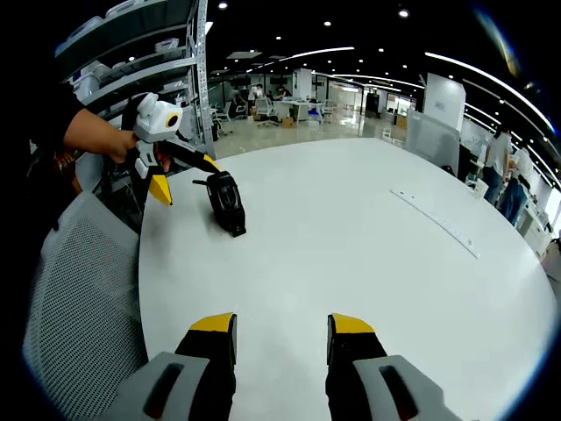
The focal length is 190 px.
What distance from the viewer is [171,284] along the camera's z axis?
0.22m

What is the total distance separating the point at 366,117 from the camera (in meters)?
4.19

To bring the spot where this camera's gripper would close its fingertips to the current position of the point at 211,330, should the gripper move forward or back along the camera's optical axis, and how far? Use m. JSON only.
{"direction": "back", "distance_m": 0.046}

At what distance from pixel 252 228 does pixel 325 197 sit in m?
0.16

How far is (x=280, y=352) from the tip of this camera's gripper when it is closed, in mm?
80

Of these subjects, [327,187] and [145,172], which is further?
[327,187]

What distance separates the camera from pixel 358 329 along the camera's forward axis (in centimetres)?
7.8

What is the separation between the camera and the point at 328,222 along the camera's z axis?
30.9 centimetres

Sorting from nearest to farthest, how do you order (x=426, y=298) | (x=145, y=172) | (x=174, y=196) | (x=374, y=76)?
1. (x=426, y=298)
2. (x=145, y=172)
3. (x=174, y=196)
4. (x=374, y=76)

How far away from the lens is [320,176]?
17.17 inches

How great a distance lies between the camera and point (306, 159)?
20.69 inches

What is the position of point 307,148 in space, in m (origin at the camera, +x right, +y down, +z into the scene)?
(0.087, -0.268, 0.629)

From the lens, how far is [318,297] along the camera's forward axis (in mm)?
208

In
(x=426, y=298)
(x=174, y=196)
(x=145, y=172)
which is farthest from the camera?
(x=174, y=196)

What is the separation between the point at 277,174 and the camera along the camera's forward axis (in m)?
0.44

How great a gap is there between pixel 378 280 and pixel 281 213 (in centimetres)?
19.5

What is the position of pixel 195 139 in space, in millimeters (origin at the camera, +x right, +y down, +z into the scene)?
(-625, -596, 1132)

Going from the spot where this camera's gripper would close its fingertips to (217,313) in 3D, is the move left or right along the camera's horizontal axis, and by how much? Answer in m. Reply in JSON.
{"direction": "left", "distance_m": 0.081}

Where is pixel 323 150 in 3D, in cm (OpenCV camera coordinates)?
(13.8, -25.0, 59.7)

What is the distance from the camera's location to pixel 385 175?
45.3 cm

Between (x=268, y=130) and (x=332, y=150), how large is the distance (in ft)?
12.10

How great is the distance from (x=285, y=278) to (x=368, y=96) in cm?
615.4

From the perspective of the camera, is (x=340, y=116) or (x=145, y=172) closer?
(x=145, y=172)

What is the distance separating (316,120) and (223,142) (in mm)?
2442

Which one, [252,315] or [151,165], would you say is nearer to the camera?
[252,315]

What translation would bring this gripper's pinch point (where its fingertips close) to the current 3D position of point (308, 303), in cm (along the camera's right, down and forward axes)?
(2.6, 3.3, 7.8)

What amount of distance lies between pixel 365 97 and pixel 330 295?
19.980 ft
